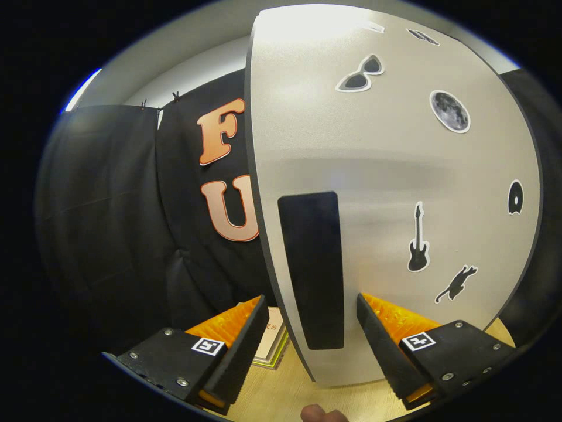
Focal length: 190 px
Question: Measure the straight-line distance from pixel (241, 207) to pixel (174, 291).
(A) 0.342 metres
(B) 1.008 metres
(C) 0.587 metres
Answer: C

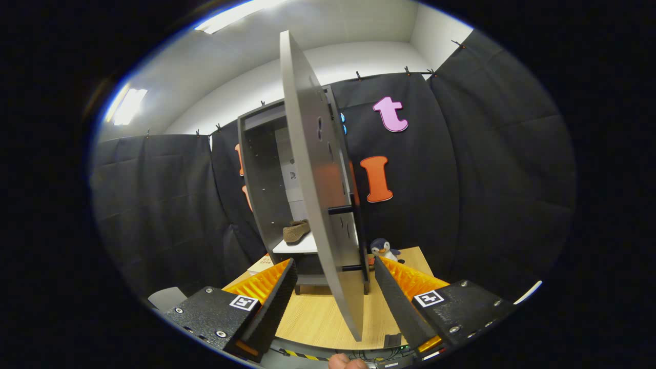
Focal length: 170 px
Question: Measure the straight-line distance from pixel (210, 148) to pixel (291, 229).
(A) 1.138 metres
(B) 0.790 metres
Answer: A

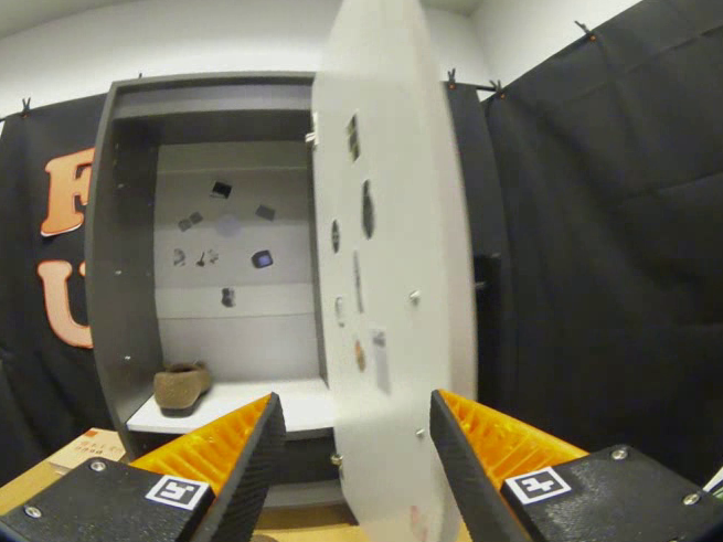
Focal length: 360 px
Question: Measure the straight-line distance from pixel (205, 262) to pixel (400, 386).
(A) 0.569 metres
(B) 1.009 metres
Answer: A

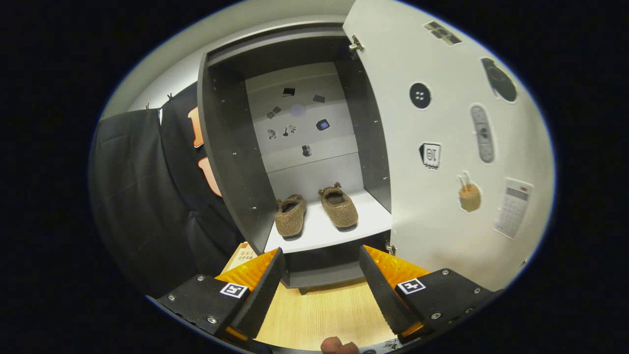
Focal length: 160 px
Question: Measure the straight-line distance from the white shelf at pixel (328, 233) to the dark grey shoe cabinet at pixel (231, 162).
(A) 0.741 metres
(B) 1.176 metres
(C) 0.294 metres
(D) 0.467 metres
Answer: C

